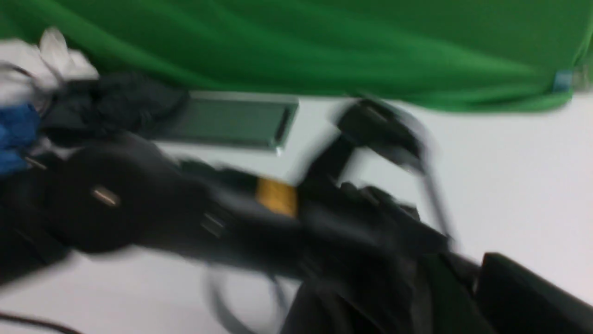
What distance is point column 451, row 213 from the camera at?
53.3 cm
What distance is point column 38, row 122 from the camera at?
73.6 cm
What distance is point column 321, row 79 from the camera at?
68.5 cm
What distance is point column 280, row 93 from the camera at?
73.1 cm
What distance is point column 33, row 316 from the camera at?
55.1 cm
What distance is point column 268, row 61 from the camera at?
68.5 cm
